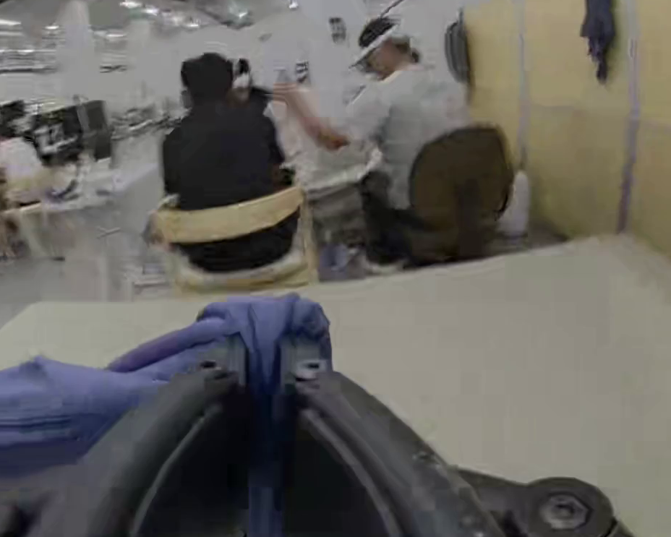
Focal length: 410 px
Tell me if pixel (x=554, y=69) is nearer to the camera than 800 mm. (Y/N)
N
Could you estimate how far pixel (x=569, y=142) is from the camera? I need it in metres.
I'd estimate 1.833 m.
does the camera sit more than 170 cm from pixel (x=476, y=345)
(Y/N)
N
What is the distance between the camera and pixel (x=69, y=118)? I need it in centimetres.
It's 531.1 cm away.
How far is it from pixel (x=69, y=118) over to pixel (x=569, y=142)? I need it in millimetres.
Close to 6707 mm.
